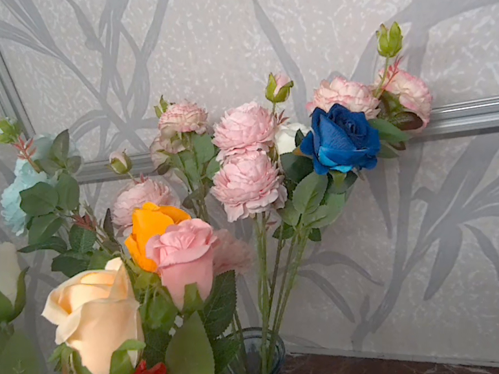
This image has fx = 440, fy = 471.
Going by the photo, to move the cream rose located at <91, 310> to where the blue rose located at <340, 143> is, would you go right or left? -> right
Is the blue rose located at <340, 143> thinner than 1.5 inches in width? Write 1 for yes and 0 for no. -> 0
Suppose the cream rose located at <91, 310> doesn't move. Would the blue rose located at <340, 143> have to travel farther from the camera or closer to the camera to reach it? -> closer
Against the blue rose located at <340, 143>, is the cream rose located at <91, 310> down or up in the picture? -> down
